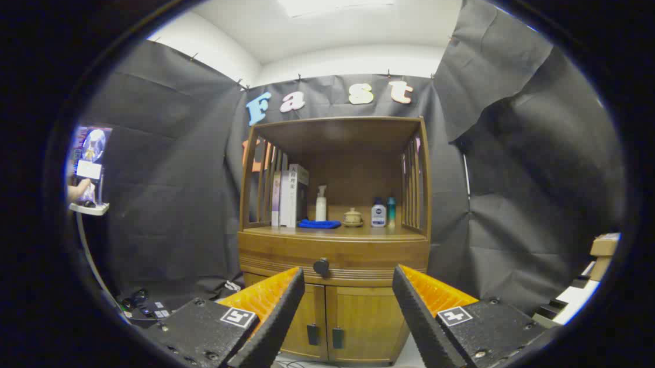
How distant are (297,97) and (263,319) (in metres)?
1.629

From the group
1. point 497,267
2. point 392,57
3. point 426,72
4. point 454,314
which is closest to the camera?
point 454,314

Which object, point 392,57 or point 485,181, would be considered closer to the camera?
point 485,181

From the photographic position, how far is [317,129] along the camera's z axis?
0.620 meters

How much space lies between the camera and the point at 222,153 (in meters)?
1.290

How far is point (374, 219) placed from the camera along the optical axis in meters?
0.748

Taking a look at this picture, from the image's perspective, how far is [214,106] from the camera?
1207 millimetres

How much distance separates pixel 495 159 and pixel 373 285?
864 mm

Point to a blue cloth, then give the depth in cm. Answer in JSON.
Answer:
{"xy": [319, 224], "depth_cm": 68.5}

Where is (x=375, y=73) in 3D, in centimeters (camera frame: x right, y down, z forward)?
(36.5, -108.2, 128.8)

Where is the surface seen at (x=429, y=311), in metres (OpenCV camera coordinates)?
(0.052, 0.077, 0.065)

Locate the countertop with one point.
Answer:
[373, 232]

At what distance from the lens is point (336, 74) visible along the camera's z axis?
1478 mm

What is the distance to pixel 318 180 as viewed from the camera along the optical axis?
85.9 cm

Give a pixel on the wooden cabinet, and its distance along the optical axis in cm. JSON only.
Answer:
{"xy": [334, 273], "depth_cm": 43.7}

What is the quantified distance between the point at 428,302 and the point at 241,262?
22.45 inches

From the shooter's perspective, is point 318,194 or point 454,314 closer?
point 454,314

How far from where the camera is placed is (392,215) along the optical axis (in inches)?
29.64

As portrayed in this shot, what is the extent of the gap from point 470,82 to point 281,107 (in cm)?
137.1

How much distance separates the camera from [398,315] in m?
0.376
